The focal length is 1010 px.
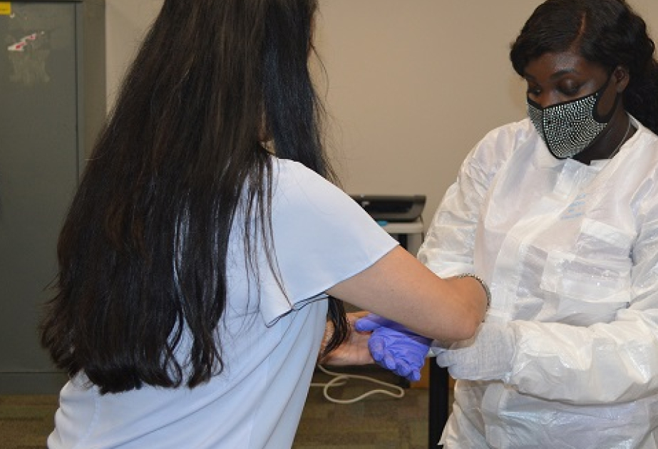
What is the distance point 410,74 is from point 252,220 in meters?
3.68

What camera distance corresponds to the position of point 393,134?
4.74 metres

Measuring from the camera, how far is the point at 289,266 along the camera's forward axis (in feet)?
3.73

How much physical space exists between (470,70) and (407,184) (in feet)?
1.98

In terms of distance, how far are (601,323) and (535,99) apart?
0.45 m

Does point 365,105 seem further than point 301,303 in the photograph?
Yes

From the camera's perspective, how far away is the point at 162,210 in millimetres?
1111

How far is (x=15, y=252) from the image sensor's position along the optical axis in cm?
434

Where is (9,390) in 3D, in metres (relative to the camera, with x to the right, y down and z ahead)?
(-1.37, 0.71, 4.42)

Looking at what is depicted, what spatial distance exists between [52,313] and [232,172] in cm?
32

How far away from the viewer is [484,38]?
464cm

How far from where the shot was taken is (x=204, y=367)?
44.9 inches

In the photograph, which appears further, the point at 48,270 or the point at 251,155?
the point at 48,270

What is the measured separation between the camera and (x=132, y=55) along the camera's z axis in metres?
1.28

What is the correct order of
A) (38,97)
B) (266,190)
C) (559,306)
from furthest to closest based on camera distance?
(38,97)
(559,306)
(266,190)

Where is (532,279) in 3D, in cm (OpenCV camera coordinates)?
(35, 9, 173)

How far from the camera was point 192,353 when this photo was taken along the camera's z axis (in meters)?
1.14

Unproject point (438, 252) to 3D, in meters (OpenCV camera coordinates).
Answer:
(0.21, 0.05, 1.94)

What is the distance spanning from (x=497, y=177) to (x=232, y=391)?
0.88 metres

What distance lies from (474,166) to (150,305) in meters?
1.00

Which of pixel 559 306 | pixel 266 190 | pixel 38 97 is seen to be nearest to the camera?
pixel 266 190

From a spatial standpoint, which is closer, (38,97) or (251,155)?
(251,155)

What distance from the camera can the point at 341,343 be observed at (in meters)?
1.49
